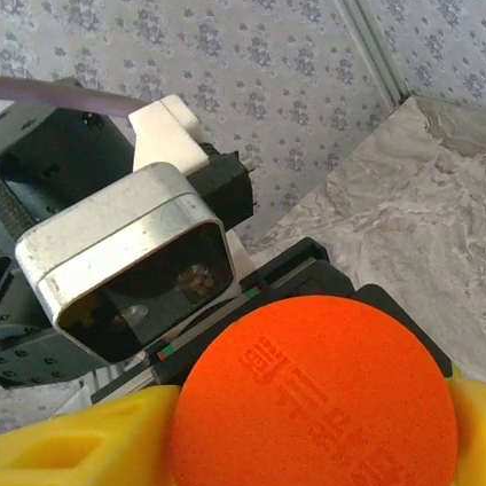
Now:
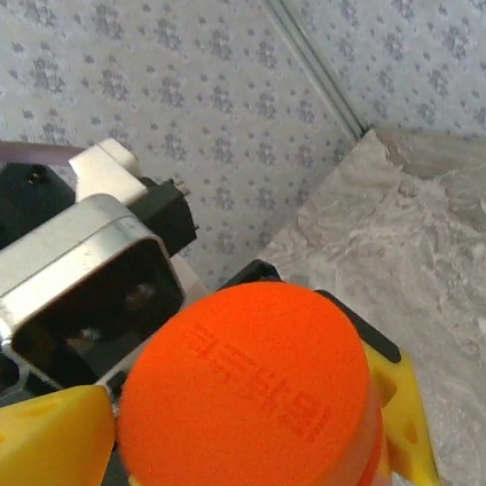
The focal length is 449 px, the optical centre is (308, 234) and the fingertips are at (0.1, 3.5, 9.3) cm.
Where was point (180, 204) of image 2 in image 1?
[243, 181]
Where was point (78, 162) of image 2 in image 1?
[138, 118]
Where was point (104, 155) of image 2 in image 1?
[166, 113]
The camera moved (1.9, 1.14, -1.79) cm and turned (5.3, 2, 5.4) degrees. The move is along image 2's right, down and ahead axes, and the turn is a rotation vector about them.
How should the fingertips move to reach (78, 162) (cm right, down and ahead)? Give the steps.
Same point in image 1: (138, 118)
Lens distortion: small
Without the rotation = (138, 118) rotated by (-5.3, -2, -5.4) degrees = (115, 177)
Shift in x = 115 − 78 = 37 px
Pixels from centre = 115 − 308 = -193 px
Depth = (focal length × move right − pixels from centre × move ahead) / shift = (449 × 1.9 − (-193) × (-1.79)) / 37 = (853.1 − 345.47) / 37 = 507.63 / 37 = 13.7 cm
Right of the camera = (x − centre x) × depth / focal length = (78 − 308) × 13.7 / 449 = -7.0 cm
Down from the camera = (y − centre y) × depth / focal length = (162 − 234) × 13.7 / 449 = -2.2 cm
From the fingertips = (right, down, depth) − fingertips = (-7.0, -2.2, 13.7) − (0.1, 3.5, 9.3) = (-7.1, -5.7, 4.4) cm
Is that point where the fingertips would close? no
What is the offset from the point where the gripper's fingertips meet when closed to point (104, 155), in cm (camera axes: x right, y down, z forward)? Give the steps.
Same point in image 1: (166, 113)
Lens distortion: small
Without the rotation = (166, 113) rotated by (-5.3, -2, -5.4) degrees = (143, 170)
Shift in x = 143 − 104 = 39 px
Pixels from centre = 143 − 308 = -165 px
Depth = (focal length × move right − pixels from centre × move ahead) / shift = (449 × 1.9 − (-165) × (-1.79)) / 39 = (853.1 − 295.35) / 39 = 557.75 / 39 = 14.3 cm
Right of the camera = (x − centre x) × depth / focal length = (104 − 308) × 14.3 / 449 = -6.5 cm
Down from the camera = (y − centre y) × depth / focal length = (155 − 234) × 14.3 / 449 = -2.5 cm
From the fingertips = (right, down, depth) − fingertips = (-6.5, -2.5, 14.3) − (0.1, 3.5, 9.3) = (-6.6, -6.0, 5.0) cm
Is that point where the fingertips would close? no
